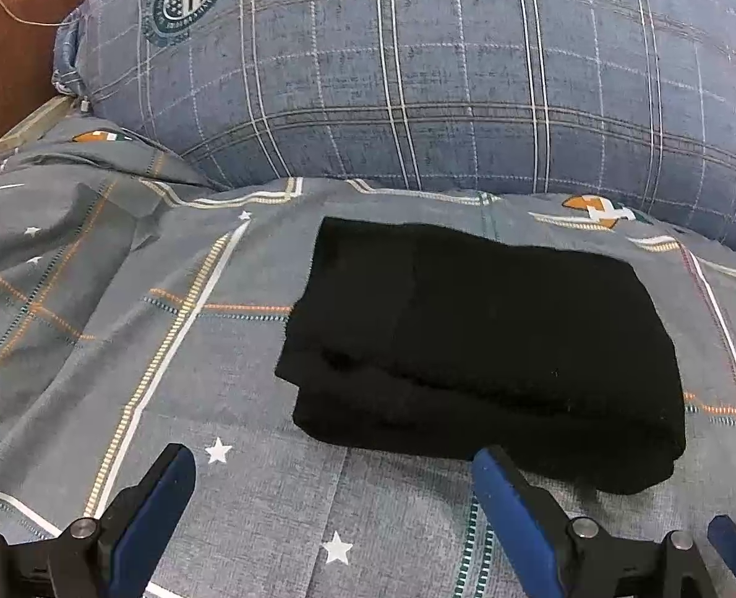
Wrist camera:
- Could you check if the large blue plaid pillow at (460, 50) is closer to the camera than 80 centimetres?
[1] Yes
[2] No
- [1] Yes
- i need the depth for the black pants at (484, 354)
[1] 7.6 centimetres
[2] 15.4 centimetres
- [2] 15.4 centimetres
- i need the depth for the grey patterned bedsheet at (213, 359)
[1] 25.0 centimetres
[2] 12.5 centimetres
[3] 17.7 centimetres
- [1] 25.0 centimetres
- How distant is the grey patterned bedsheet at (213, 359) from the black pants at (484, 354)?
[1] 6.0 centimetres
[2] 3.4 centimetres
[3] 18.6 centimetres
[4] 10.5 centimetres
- [3] 18.6 centimetres
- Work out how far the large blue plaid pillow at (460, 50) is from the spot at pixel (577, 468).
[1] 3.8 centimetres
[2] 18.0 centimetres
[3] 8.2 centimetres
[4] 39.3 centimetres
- [4] 39.3 centimetres
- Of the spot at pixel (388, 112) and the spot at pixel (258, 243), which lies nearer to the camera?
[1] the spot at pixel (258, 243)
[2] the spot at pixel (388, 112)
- [1] the spot at pixel (258, 243)
